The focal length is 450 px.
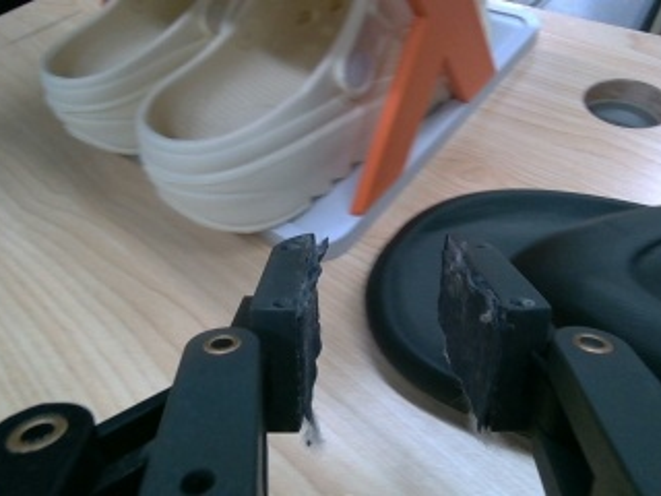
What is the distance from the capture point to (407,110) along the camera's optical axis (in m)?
0.207

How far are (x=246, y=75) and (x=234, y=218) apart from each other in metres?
0.089

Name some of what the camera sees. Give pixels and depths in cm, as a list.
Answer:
- orange support (424, 83): 20.8 cm

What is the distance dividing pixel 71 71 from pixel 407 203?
208 mm

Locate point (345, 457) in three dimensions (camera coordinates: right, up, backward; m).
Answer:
(0.006, -0.078, -0.166)

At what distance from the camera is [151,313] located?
218 millimetres

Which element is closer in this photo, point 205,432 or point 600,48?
point 205,432

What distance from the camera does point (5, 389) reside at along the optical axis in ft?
0.669

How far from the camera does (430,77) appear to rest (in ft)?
0.690

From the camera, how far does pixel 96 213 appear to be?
267 mm

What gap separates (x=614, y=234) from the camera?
144 millimetres

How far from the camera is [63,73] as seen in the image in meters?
0.258

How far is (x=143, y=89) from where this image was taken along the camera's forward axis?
9.64 inches

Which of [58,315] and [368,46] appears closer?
[368,46]

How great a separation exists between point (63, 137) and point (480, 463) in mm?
330

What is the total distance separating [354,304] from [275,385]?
0.129 m

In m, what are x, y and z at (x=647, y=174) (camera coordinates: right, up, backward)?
(0.167, 0.039, -0.229)

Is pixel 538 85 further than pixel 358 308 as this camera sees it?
Yes
